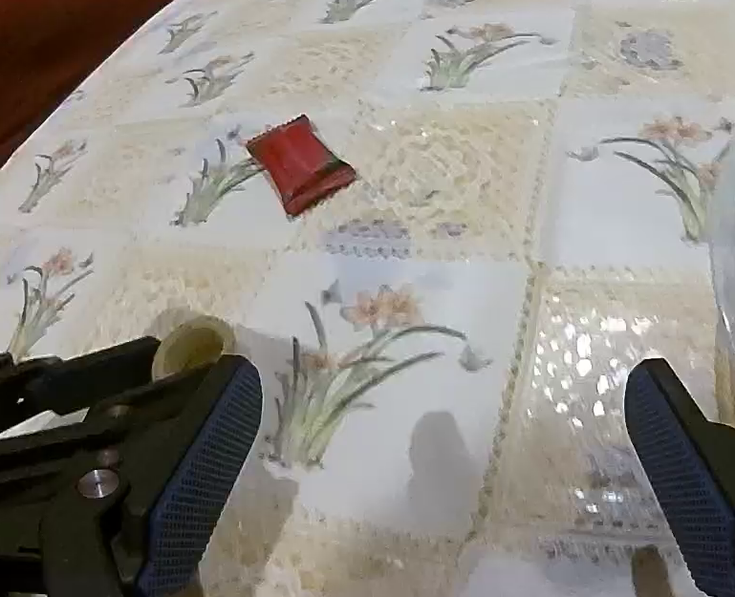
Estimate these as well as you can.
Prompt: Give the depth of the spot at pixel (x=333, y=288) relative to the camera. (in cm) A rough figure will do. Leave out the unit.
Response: 23

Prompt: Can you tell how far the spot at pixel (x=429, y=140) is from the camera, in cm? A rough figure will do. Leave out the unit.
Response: 27

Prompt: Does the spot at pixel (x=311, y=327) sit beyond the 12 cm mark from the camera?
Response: yes

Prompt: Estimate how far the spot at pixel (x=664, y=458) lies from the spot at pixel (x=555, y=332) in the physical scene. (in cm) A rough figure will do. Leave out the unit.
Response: 10

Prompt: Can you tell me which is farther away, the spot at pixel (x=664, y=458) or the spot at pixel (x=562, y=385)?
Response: spot at pixel (x=562, y=385)

